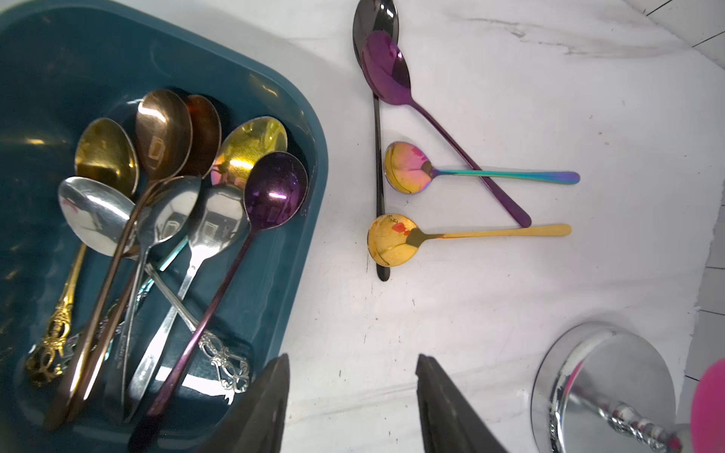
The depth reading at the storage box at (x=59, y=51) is 13.0 centimeters.
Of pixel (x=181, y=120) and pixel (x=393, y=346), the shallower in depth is pixel (x=181, y=120).
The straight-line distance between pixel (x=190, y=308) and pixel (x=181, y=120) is 12.0 centimeters.
